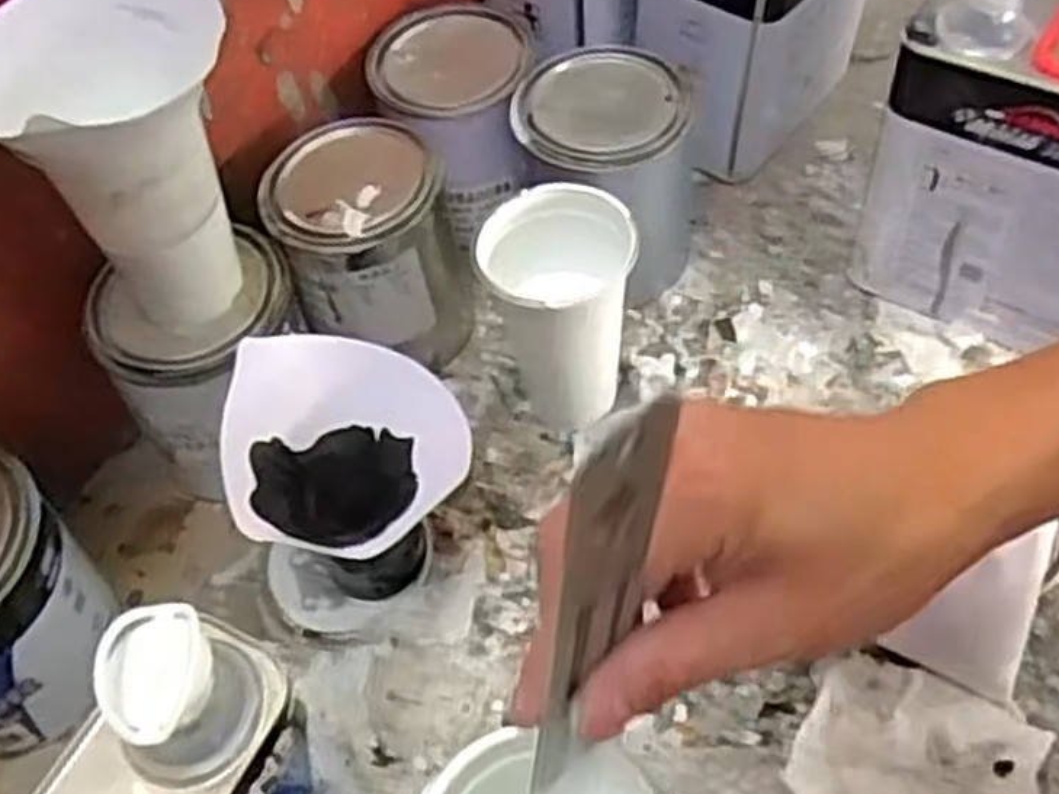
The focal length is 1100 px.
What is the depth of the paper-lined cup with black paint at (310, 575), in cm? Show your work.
Edge pixels: (341, 336), (341, 639)
True size ~ 15.7 cm
Apparent size = 639 - 336 = 303 px
Depth = focal length * true size / apparent size = 1100 * 15.7 / 303 = 57.0 cm
